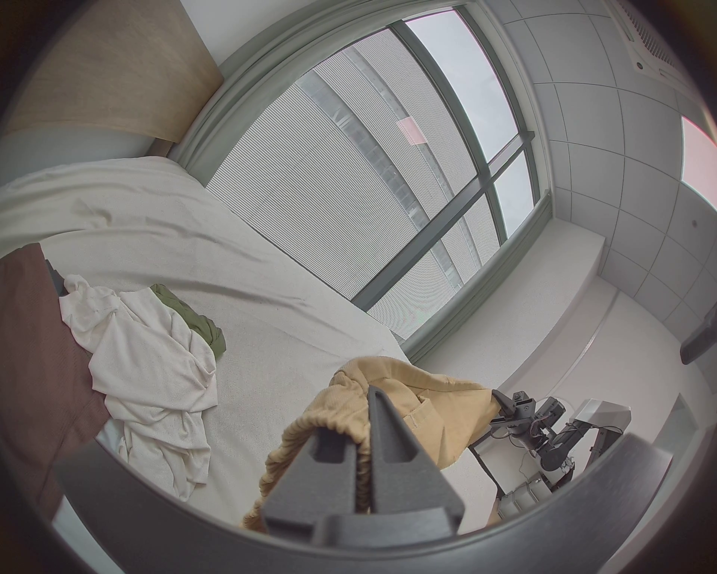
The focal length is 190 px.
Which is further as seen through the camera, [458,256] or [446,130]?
[458,256]

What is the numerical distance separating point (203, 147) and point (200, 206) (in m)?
0.37

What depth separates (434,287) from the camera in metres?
1.74

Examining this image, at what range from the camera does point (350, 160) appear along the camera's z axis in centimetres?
105.5

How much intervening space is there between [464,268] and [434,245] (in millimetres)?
537

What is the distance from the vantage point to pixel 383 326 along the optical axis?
1559 millimetres

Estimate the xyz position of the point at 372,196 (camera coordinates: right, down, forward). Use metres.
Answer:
(0.096, -0.611, 1.222)

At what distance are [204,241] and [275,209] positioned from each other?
0.63 m

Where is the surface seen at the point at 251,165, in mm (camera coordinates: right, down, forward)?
(-578, -663, 860)

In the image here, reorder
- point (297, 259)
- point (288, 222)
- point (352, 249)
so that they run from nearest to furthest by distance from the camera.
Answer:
1. point (288, 222)
2. point (297, 259)
3. point (352, 249)

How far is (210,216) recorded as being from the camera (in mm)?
614

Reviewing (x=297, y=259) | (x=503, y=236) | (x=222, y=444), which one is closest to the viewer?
(x=222, y=444)

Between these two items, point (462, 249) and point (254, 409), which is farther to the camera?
point (462, 249)

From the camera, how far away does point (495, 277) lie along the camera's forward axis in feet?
5.87

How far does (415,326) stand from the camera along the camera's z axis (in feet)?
6.24

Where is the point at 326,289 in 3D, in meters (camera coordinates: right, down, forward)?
(-0.189, 0.012, 1.176)

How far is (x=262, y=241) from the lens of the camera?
909 millimetres

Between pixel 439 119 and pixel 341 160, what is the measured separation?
83.4 cm

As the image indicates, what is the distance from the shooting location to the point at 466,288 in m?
1.76

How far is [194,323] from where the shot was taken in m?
0.26

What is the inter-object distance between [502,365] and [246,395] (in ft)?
6.91

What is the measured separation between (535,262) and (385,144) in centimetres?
206.7
